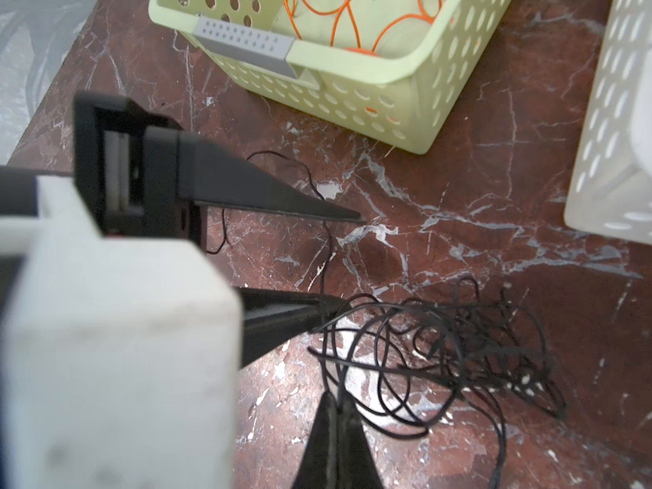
- Locate the table with one point.
= (460, 190)
- Give me the depth of the point at (60, 16). Give it in cm.
= 47.6
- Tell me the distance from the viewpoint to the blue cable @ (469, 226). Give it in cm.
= not in view
